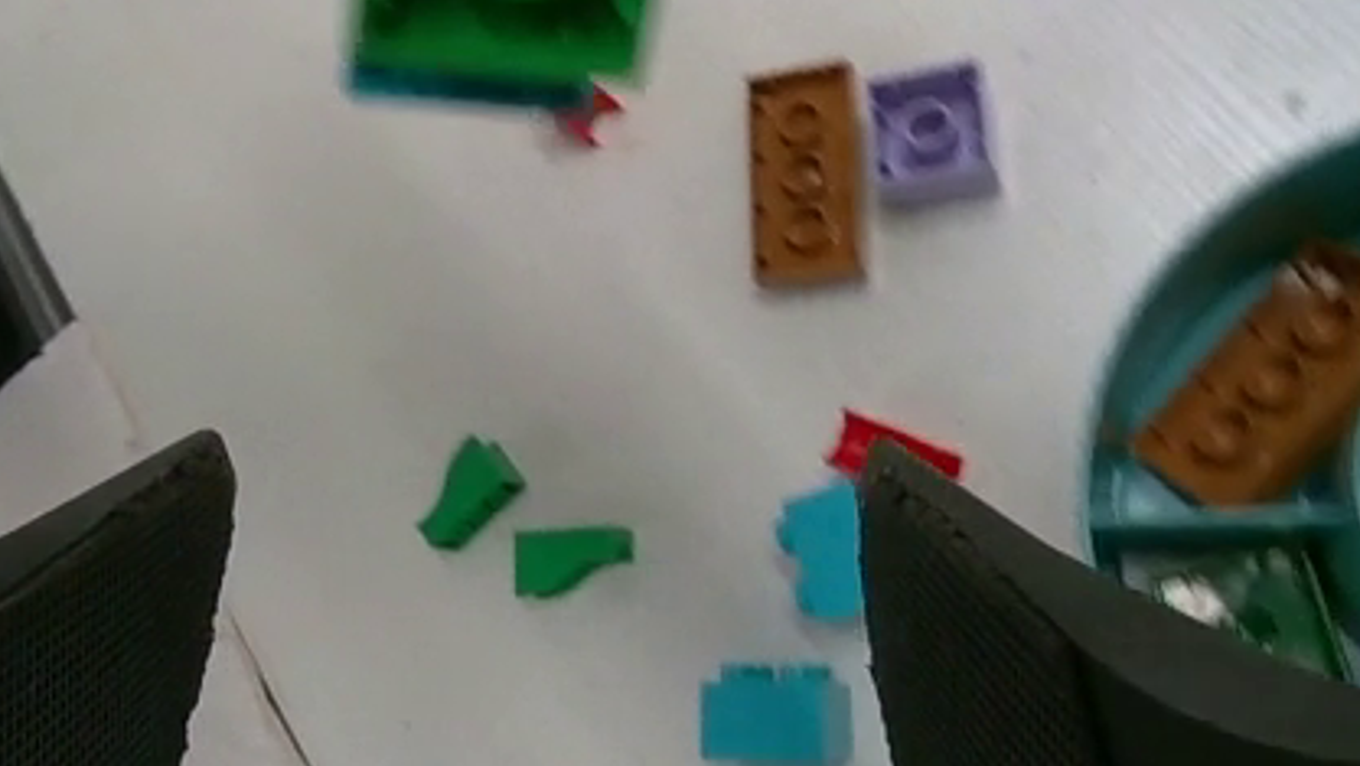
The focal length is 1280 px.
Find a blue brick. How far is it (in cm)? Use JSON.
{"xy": [777, 718], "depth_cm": 31.6}
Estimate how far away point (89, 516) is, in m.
0.12
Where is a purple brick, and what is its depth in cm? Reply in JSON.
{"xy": [931, 122], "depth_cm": 35.2}
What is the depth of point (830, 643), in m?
0.35
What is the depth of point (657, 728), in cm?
36.0
